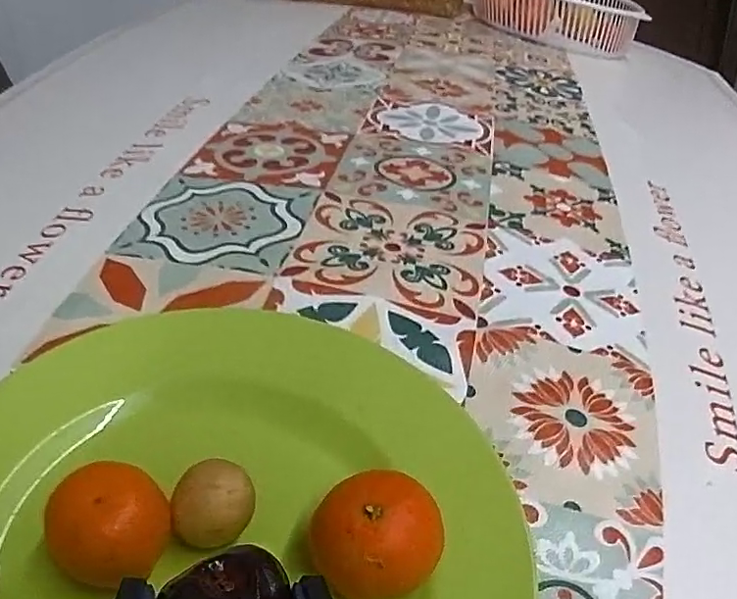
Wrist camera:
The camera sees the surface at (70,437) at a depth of 204 mm.
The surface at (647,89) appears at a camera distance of 666 mm.
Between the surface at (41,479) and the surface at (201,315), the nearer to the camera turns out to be the surface at (41,479).
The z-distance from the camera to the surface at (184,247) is 320 mm.
